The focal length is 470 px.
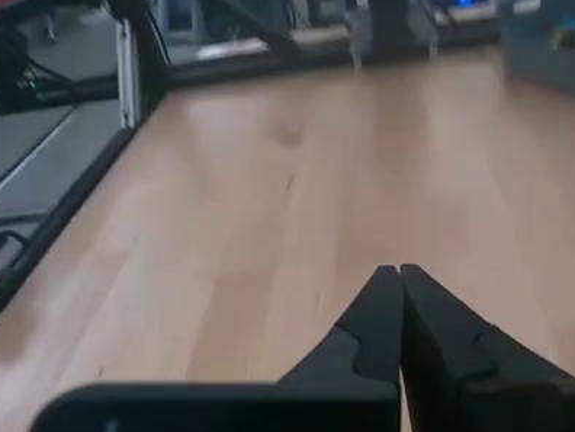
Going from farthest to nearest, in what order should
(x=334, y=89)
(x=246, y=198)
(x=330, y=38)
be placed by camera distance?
(x=330, y=38) → (x=334, y=89) → (x=246, y=198)

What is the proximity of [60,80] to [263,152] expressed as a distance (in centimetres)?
47.0

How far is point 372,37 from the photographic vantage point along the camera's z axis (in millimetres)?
648

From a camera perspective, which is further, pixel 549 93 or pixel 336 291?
pixel 549 93

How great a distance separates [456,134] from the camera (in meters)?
0.471

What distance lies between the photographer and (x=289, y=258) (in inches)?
15.11

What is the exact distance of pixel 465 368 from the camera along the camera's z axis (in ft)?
0.200

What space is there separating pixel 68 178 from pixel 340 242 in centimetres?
36.2

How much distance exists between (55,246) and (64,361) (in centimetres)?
15.6

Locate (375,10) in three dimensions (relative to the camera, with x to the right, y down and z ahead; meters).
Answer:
(0.121, -0.279, 0.635)

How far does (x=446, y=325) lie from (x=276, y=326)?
26.4 cm

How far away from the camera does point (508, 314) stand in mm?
288

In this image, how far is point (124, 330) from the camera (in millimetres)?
364

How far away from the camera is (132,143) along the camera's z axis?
2.069ft

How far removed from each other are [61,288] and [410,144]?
13.66 inches

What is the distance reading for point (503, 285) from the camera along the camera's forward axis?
1.007ft

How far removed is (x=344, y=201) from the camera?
1.395 ft

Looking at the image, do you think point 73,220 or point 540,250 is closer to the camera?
point 540,250

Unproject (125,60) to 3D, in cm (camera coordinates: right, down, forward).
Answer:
(-22.1, -21.5, 68.7)

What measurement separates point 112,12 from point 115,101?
130 millimetres

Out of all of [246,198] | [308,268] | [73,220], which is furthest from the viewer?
[73,220]

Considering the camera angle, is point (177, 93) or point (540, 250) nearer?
point (540, 250)

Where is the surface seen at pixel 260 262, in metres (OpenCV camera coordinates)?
(-0.020, 0.038, 0.388)
